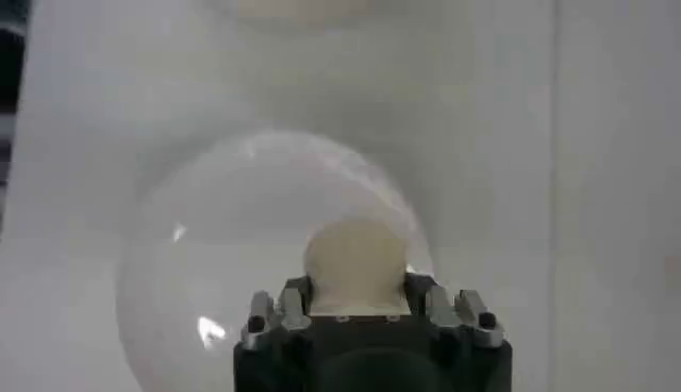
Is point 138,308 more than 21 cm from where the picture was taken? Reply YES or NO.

YES

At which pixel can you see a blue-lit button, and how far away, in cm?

blue-lit button not visible

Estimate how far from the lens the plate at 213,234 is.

about 34.3 cm

